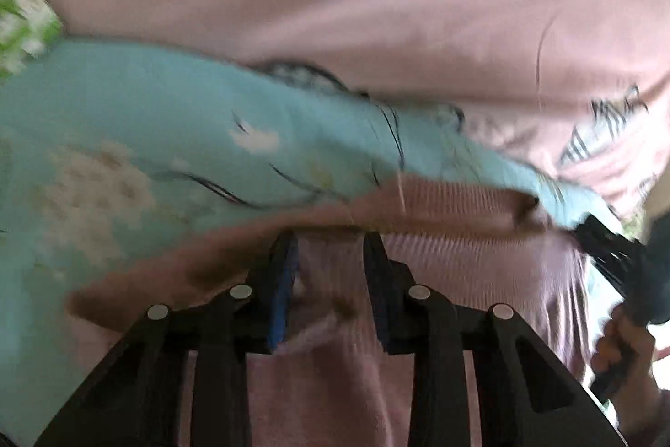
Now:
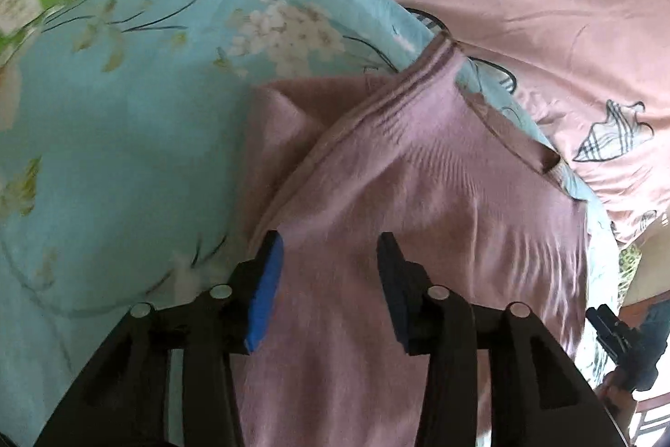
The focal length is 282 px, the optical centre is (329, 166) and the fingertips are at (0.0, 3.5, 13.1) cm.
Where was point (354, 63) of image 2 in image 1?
[170, 218]
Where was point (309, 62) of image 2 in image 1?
[117, 239]
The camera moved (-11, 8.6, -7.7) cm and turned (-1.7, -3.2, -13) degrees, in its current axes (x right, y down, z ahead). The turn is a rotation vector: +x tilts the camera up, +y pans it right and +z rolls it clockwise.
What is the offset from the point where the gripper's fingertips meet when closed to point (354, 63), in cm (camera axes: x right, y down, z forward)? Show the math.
Match in image 1: (170, 218)
Lens distortion: too large to triangulate
Depth ~ 20.6 cm
Right of the camera ~ 1.9 cm
Down from the camera ~ -7.9 cm
Offset = (right, down, depth) - fingertips = (1.9, -7.9, 20.6) - (0.0, 3.5, 13.1) = (1.9, -11.4, 7.5) cm
Is that point where the fingertips would close? no
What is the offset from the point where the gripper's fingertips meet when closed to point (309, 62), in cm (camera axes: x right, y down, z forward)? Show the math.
Match in image 1: (117, 239)
Lens distortion: too large to triangulate
Depth ~ 19.1 cm
Right of the camera ~ -1.4 cm
Down from the camera ~ -7.4 cm
Offset = (right, down, depth) - fingertips = (-1.4, -7.4, 19.1) - (0.0, 3.5, 13.1) = (-1.4, -10.9, 6.0) cm
Is that point where the fingertips would close? no
